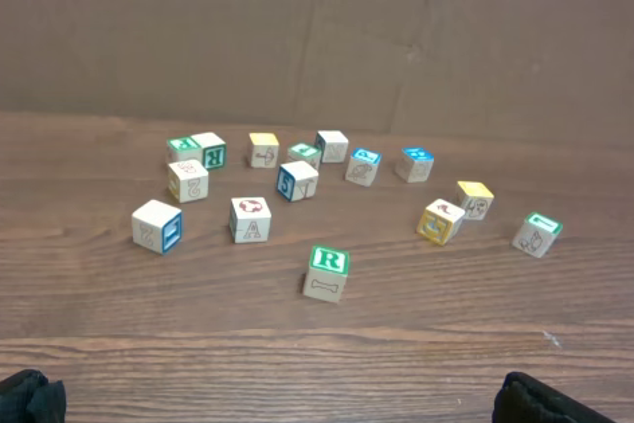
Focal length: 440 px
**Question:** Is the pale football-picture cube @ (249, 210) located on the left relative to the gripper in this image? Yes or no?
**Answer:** Yes

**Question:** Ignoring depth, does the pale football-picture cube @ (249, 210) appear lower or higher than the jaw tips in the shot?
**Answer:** Higher

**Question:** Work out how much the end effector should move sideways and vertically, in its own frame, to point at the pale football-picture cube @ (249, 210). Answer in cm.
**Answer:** 1.3 to the left; 7.0 down

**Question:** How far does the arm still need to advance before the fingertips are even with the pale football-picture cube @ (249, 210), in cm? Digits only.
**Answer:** 28.5

